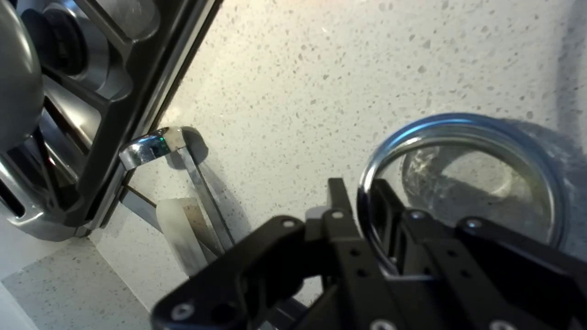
Prompt: i need the depth for the spot at pixel (522, 141)
In mm, please.
Response: 160

Prompt: i need the depth for the spot at pixel (244, 116)
In mm, please.
Response: 274

Prompt: i need the depth for the spot at pixel (44, 214)
In mm, please.
Response: 400

Prompt: i need the depth for the spot at pixel (514, 250)
In mm, please.
Response: 105

Prompt: i need the depth for the spot at pixel (60, 89)
In mm, please.
Response: 386

Prompt: i need the depth for the spot at pixel (502, 131)
In mm, please.
Response: 162

Prompt: How far away from the viewer does the spot at pixel (484, 89) sit? In mm, please.
Response: 190

Prompt: Next, the distance between the spot at pixel (522, 141) and the spot at pixel (514, 250). In mm, please.
Response: 78

